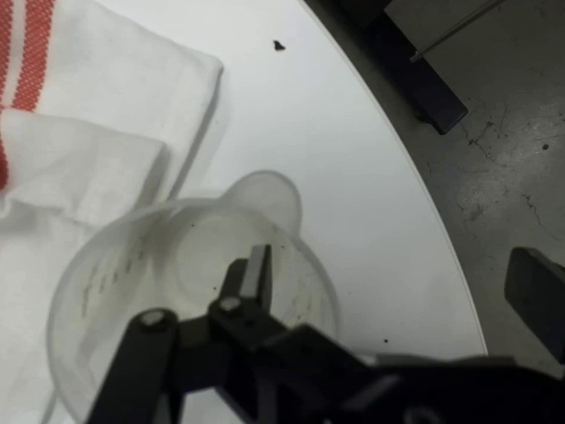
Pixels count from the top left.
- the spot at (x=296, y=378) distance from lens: 87 mm
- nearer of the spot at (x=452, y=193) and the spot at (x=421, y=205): The spot at (x=421, y=205)
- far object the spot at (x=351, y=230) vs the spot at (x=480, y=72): The spot at (x=480, y=72)
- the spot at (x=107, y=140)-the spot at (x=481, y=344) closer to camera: The spot at (x=107, y=140)
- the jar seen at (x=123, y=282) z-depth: 186 mm
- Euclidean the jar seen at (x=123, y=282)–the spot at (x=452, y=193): 890 mm
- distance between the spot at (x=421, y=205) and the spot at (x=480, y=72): 856 mm
